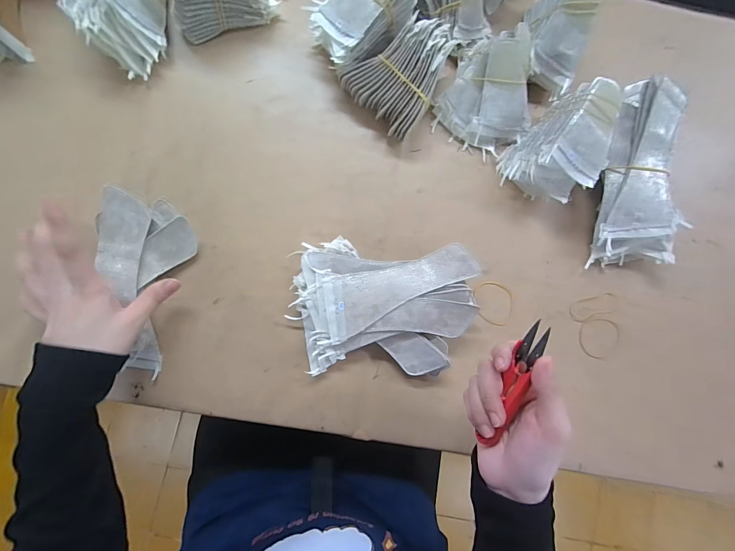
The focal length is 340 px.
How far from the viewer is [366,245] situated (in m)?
0.381

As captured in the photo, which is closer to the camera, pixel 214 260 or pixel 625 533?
pixel 214 260

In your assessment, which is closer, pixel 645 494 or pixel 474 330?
pixel 474 330

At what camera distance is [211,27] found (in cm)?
37.0

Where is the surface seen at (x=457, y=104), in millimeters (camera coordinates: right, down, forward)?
(101, -192, 384)

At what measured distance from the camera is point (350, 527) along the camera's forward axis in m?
0.338

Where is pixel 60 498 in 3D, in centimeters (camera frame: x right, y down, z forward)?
(-24.1, 17.5, 26.8)

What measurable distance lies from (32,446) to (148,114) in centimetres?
32.8

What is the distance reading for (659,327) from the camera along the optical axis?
395mm

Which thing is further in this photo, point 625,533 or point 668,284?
point 625,533

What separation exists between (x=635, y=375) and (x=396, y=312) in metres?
0.298

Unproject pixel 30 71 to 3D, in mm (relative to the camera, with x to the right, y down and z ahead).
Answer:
(-361, -218, 366)

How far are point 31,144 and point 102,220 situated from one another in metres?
0.144

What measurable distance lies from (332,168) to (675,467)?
0.508 m

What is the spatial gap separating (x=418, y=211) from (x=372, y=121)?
0.116 m

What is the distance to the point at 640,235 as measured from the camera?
0.371 metres

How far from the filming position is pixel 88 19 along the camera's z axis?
0.316 m

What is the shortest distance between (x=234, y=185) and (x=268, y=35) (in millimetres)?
181

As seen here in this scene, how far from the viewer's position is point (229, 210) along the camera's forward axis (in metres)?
0.370

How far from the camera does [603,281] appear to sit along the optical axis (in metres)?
0.403

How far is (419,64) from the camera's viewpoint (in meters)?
0.355
